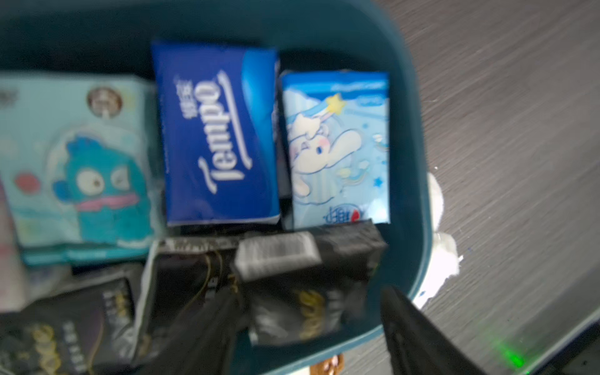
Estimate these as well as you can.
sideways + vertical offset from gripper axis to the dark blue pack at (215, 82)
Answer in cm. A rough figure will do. left by 4, up by 8
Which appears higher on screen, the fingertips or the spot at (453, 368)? the fingertips
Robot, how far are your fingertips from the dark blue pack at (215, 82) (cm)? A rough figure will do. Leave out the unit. 10
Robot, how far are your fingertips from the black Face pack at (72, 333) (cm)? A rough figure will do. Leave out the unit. 10
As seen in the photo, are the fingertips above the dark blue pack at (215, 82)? no
